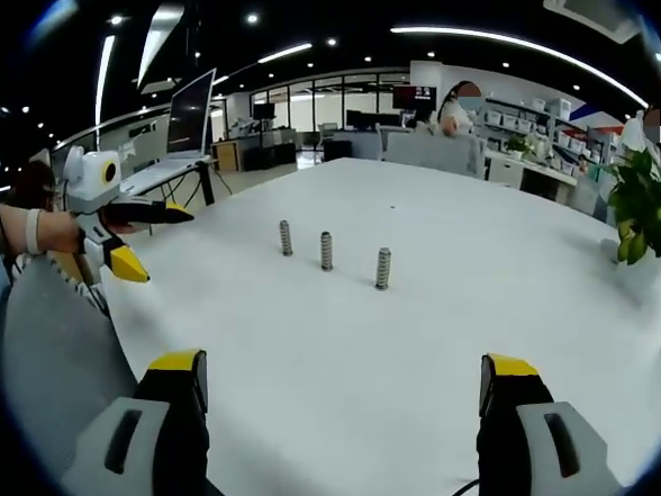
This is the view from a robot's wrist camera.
[INFO] depth at the point at column 374, row 354: 22 centimetres
[INFO] depth at the point at column 215, row 341: 23 centimetres
[INFO] depth at the point at column 498, row 181: 219 centimetres
[INFO] depth at the point at column 157, row 256: 40 centimetres
